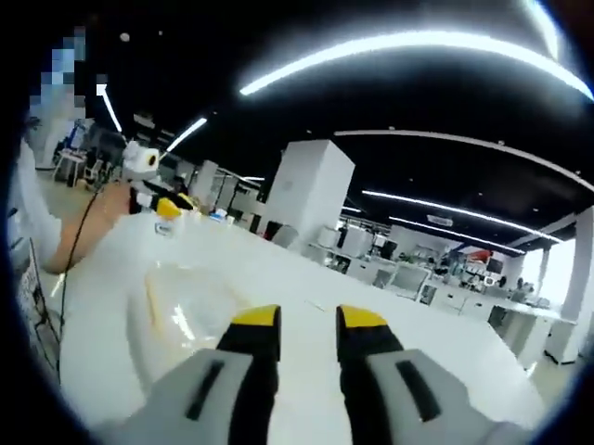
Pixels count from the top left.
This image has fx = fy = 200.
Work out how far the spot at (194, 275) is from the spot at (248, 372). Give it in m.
around 0.46 metres
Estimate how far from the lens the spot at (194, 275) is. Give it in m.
around 0.42 metres
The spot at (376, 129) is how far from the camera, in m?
around 2.70 metres
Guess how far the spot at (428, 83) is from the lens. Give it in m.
around 1.47 metres
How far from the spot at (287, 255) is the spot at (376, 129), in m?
around 2.55 metres
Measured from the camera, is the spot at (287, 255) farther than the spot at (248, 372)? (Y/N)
Y
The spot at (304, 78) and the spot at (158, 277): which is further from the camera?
the spot at (304, 78)
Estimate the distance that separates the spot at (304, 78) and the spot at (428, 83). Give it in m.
around 1.63 metres
